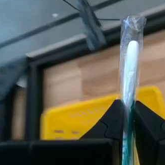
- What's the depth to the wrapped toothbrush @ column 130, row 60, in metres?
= 0.099
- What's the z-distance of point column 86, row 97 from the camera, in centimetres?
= 21.9
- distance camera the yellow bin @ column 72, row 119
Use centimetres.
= 17.2
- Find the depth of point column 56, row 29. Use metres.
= 1.589
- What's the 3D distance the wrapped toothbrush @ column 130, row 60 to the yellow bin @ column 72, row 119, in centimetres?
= 9.8
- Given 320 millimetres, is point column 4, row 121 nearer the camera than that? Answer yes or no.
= yes
